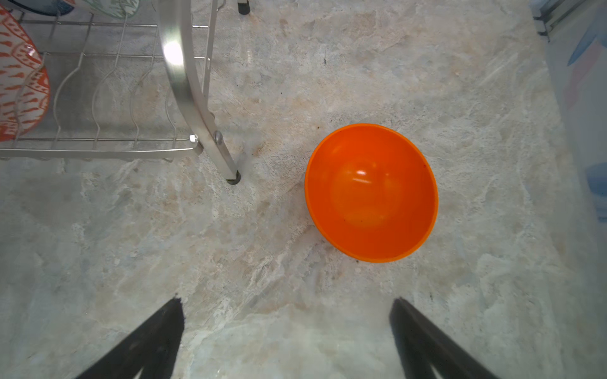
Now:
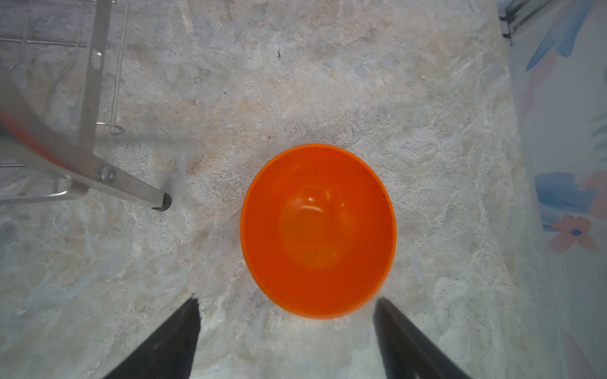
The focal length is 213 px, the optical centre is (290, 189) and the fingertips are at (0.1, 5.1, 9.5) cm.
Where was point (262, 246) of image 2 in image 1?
[320, 205]
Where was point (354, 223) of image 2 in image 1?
[397, 191]
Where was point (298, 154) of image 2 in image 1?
[348, 132]
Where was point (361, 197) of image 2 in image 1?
[403, 168]
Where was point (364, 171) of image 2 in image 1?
[406, 145]
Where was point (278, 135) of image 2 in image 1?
[325, 126]
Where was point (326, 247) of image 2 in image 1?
[374, 210]
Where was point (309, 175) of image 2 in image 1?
[357, 150]
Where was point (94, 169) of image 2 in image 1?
[212, 132]
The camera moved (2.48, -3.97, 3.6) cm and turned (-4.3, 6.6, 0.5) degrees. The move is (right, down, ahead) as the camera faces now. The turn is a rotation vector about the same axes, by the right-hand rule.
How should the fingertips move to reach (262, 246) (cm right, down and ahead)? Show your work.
Match in image 1: (320, 205)
Lens distortion: small
Corrected for the turn = (320, 205) rotated by (4.3, -6.6, -0.5) degrees = (295, 189)
Shift in y = 189 - 246 = -57 px
Pixels from centre = 189 - 189 = 0 px
Depth = (focal length * move down - pixels from centre * move ahead) / shift = (213 * (-3.97) - 0 * 3.6) / (-57) = (-845.61 - 0) / (-57) = -845.61 / (-57) = 14.8 cm
Right of the camera: about -1.9 cm
Down from the camera: about 3.7 cm
Offset = (right, down, depth) - fingertips = (-1.9, 3.7, 14.8) - (0.1, 5.1, 9.5) = (-2.0, -1.4, 5.3) cm
If I closed now, would that point be between the fingertips? no
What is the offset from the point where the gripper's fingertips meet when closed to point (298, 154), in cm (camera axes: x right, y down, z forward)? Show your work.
Match in image 1: (348, 132)
Lens distortion: small
Corrected for the turn = (348, 132) rotated by (4.3, -6.6, -0.5) degrees = (323, 116)
Shift in y = 116 - 154 = -38 px
Pixels from centre = 116 - 189 = -73 px
Depth = (focal length * move down - pixels from centre * move ahead) / shift = (213 * (-3.97) - (-73) * 3.6) / (-38) = (-845.61 - (-262.8)) / (-38) = -582.81 / (-38) = 15.3 cm
Right of the camera = (x - centre x) * depth / focal length = (298 - 290) * 15.3 / 213 = 0.6 cm
Down from the camera = (y - centre y) * depth / focal length = (154 - 189) * 15.3 / 213 = -2.5 cm
Offset = (right, down, depth) - fingertips = (0.6, -2.5, 15.3) - (0.1, 5.1, 9.5) = (0.5, -7.6, 5.8) cm
If I closed now, would that point be between the fingertips? no
